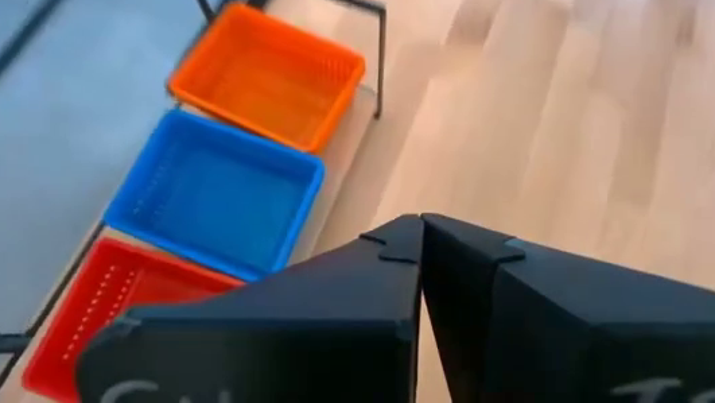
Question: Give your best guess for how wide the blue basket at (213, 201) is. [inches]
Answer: 6.1

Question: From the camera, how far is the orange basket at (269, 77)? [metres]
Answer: 0.461

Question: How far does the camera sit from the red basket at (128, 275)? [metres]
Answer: 0.364

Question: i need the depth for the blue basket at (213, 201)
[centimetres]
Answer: 41.6

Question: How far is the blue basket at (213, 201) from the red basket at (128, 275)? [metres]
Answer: 0.094

